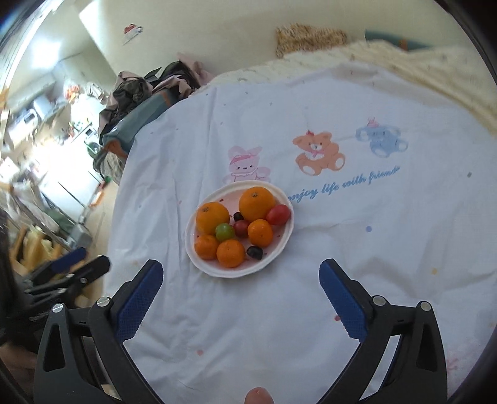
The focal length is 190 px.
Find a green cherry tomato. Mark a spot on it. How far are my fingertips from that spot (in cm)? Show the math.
Where the fingertips would meet: pixel (242, 259), depth ~ 12.9 cm
Green cherry tomato: pixel (225, 231), depth ~ 30.6 cm
Ahead = object depth - fingertip depth = 30.6 - 12.9 = 17.7 cm
Right of the fingertips ~ -2.7 cm
Down from the fingertips ~ 0.4 cm
Total distance = sqrt(ahead**2 + right**2 + down**2) = sqrt(17.7**2 + (-2.7)**2 + 0.4**2) = 17.9 cm
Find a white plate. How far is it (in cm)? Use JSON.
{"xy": [281, 239], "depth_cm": 28.7}
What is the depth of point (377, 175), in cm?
28.2
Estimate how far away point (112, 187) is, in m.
2.02
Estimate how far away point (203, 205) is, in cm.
34.1
